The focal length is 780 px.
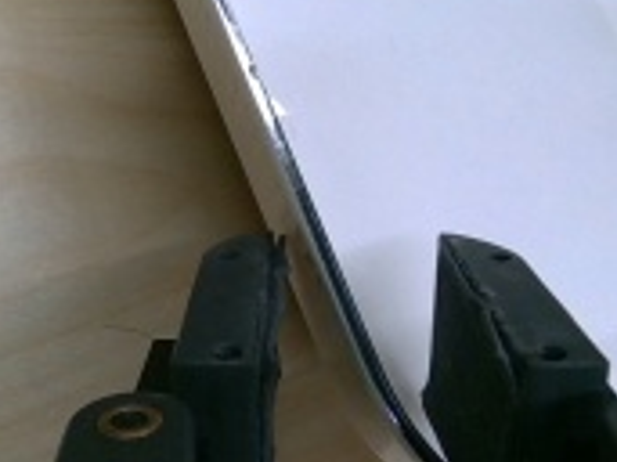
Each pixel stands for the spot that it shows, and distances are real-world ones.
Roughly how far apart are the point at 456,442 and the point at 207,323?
33 mm

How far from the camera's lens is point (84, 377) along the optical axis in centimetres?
11.9

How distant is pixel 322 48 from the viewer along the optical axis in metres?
0.160

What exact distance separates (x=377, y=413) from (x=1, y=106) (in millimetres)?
81

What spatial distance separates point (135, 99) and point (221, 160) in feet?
0.063

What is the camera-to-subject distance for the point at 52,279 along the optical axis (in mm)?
122

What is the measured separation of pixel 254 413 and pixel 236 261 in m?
0.025

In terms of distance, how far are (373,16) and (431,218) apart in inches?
1.85

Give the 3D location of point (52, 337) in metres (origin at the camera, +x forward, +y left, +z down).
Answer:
(0.119, 0.039, 0.016)

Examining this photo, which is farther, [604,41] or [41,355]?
[604,41]

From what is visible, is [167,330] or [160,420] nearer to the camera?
[160,420]

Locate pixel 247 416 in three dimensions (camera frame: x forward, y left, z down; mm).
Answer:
(72, 6, 17)

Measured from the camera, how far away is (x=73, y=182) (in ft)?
0.428

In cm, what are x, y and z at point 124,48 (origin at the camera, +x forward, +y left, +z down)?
(14.6, 3.4, -3.4)

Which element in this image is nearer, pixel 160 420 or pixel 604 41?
pixel 160 420

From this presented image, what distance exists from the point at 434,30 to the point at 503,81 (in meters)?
0.020

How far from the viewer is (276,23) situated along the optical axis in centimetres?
15.4

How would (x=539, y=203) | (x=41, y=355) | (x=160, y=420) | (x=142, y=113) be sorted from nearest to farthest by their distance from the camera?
(x=160, y=420)
(x=41, y=355)
(x=142, y=113)
(x=539, y=203)

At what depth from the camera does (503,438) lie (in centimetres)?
7.5

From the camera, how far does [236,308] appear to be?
0.081 metres

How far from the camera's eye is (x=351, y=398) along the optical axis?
9.9 cm

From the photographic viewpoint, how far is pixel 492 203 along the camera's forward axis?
16.8 cm

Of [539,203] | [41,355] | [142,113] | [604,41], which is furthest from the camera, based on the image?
[604,41]
